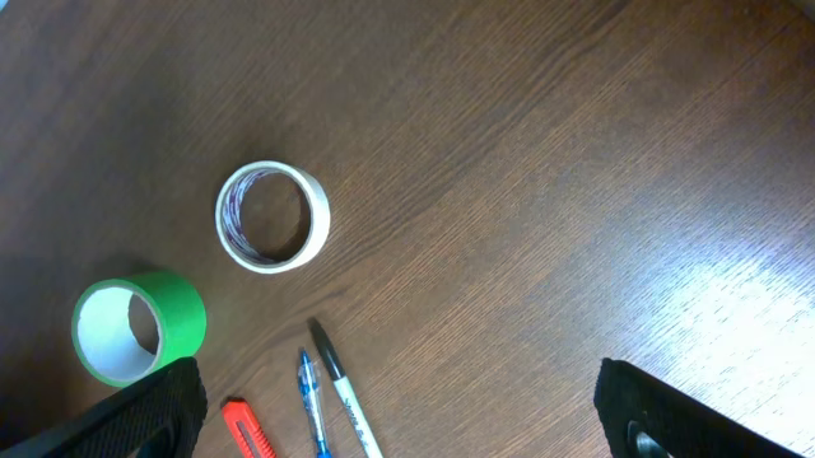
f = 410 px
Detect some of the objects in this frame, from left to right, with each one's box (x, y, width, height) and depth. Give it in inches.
- green tape roll: [71, 271, 135, 116], 14.0 in
- white tape roll: [215, 160, 115, 114], 13.4 in
- red box cutter: [222, 399, 54, 59], 14.3 in
- blue pen: [298, 349, 34, 109], 13.8 in

